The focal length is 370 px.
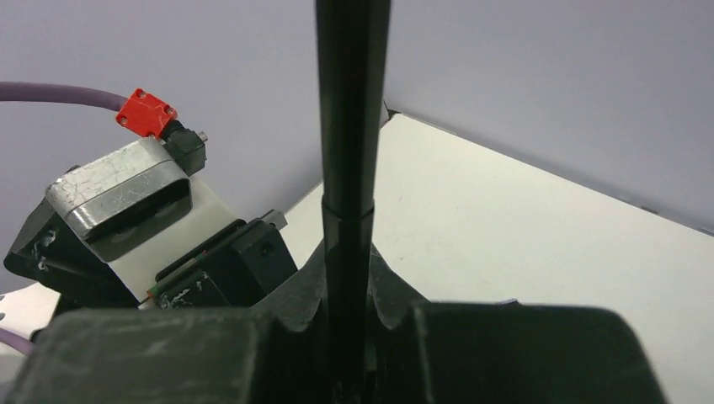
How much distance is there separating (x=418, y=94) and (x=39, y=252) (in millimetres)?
712

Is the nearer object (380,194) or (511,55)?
(511,55)

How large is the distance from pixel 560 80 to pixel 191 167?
1.706 ft

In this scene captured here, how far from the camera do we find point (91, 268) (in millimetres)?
208

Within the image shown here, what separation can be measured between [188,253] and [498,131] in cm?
63.5

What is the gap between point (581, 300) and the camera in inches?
19.42

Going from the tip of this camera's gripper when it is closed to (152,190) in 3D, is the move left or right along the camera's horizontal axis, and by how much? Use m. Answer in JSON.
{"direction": "left", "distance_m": 0.074}

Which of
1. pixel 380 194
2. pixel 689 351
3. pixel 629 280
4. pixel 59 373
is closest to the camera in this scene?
pixel 59 373

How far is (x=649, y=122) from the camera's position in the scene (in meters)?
0.452

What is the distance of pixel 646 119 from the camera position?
45.3 cm

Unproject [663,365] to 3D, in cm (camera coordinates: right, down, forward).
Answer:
(36.1, 19.1, 42.0)

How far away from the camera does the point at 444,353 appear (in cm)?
3.1

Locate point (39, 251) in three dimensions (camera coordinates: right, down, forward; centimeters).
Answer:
(-17.0, 2.7, 19.4)

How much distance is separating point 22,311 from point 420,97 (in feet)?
2.346

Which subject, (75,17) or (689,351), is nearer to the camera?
(689,351)

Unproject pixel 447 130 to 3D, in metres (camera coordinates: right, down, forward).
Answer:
(0.203, -0.156, 0.797)

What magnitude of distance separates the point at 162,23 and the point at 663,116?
0.697 metres

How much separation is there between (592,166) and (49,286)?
67.0 cm

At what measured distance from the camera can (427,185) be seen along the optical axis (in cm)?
71.9

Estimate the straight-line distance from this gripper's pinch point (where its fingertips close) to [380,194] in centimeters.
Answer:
60.4

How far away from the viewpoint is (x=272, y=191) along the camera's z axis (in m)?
0.819

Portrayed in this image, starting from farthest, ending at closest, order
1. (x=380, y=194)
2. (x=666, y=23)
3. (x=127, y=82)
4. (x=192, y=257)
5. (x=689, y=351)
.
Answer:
(x=380, y=194) > (x=127, y=82) > (x=689, y=351) > (x=666, y=23) > (x=192, y=257)

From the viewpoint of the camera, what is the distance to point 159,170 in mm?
142

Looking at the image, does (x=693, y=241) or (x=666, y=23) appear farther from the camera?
(x=693, y=241)

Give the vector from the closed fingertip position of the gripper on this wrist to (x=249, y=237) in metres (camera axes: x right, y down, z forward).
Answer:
(-0.047, -0.001, 0.027)

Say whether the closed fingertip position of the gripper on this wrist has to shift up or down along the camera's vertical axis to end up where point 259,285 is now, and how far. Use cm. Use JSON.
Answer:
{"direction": "down", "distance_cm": 2.2}

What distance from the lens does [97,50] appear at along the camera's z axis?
1.697ft
